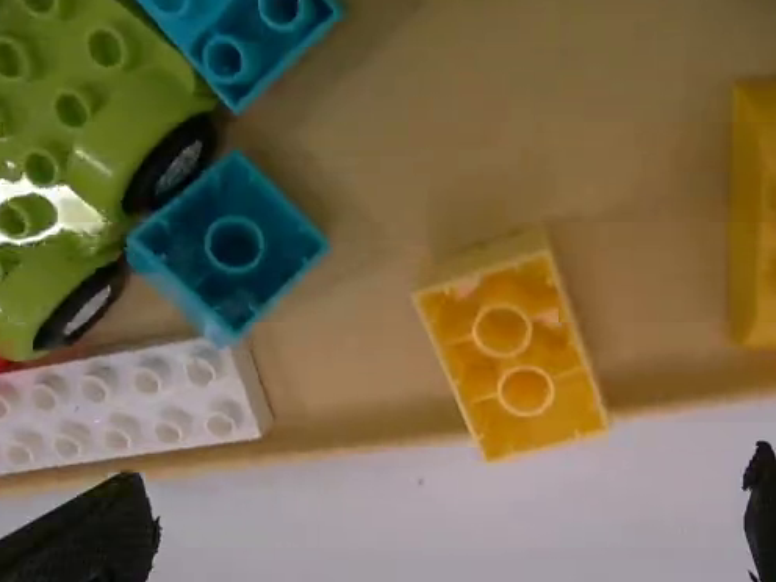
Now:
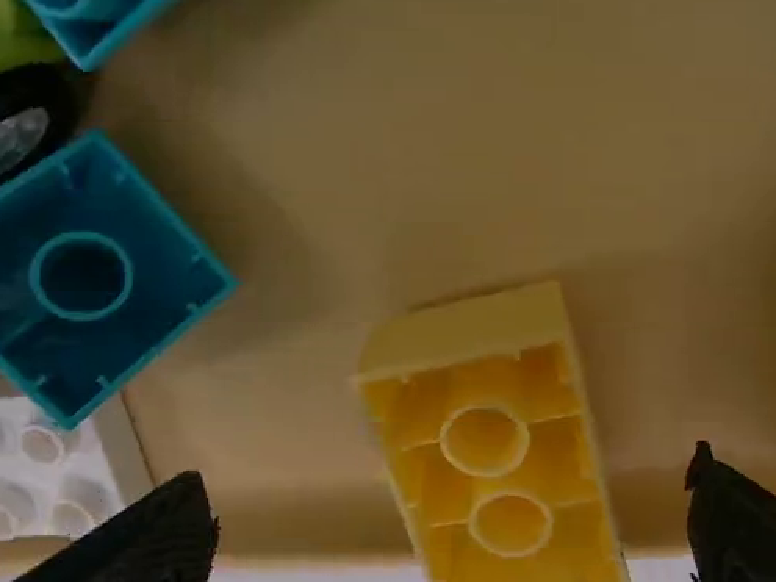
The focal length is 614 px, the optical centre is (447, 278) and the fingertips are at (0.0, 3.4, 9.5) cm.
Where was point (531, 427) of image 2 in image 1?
[532, 320]
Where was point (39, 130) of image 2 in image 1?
[195, 156]
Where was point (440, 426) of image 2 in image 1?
[473, 322]
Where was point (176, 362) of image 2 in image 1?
[283, 309]
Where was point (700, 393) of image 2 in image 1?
[653, 293]
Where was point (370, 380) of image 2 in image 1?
[424, 294]
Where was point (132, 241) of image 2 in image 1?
[262, 220]
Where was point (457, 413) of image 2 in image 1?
[483, 312]
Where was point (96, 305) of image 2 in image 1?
[245, 262]
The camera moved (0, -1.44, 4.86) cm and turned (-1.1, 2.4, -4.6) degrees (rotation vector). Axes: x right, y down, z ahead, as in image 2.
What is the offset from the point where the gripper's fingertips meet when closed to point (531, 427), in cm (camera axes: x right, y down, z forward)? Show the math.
Match in image 1: (532, 320)
Lens distortion: small
Without the rotation = (532, 320) rotated by (1.1, -2.4, 4.6) degrees = (503, 314)
Disparity in y = 314 - 427 = -113 px
Pixels from centre = 314 - 278 = 36 px
Depth = (focal length * move down - pixels from centre * move ahead) / disparity = (614 * (-1.44) - 36 * 4.86) / (-113) = (-884.16 - 174.96) / (-113) = -1059.12 / (-113) = 9.4 cm
Right of the camera = (x - centre x) * depth / focal length = (531 - 447) * 9.4 / 614 = 1.3 cm
Down from the camera = (y - centre y) * depth / focal length = (427 - 278) * 9.4 / 614 = 2.3 cm
Offset = (right, down, depth) - fingertips = (1.3, 2.3, 9.4) - (0.0, 3.4, 9.5) = (1.3, -1.1, -0.1) cm
Would closing now pinch that exact spot? maybe
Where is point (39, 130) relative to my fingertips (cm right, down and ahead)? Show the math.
Match in image 1: (195, 156)
Lens distortion: small
Without the rotation = (195, 156) rotated by (1.1, -2.4, 4.6) degrees = (175, 120)
Disparity in x = 175 - 39 = 136 px
Pixels from centre = 175 - 447 = -272 px
Depth = (focal length * move right - pixels from centre * move ahead) / disparity = (614 * 0 - (-272) * 4.86) / 136 = (0 - (-1321.92)) / 136 = 1321.92 / 136 = 9.7 cm
Right of the camera = (x - centre x) * depth / focal length = (39 - 447) * 9.7 / 614 = -6.4 cm
Down from the camera = (y - centre y) * depth / focal length = (130 - 278) * 9.7 / 614 = -2.3 cm
Offset = (right, down, depth) - fingertips = (-6.4, -2.3, 9.7) - (0.0, 3.4, 9.5) = (-6.4, -5.7, 0.2) cm
Would closing now pinch that exact spot? no
